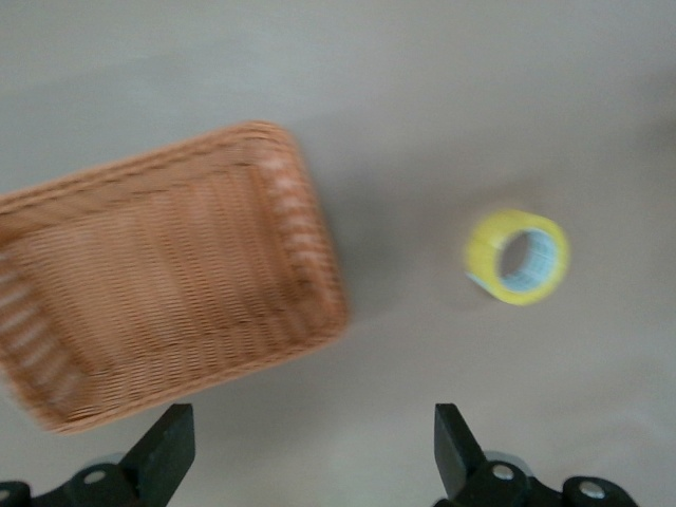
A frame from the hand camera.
<question>Give the pixel coordinates of the tape.</question>
<answer>x=518, y=257</answer>
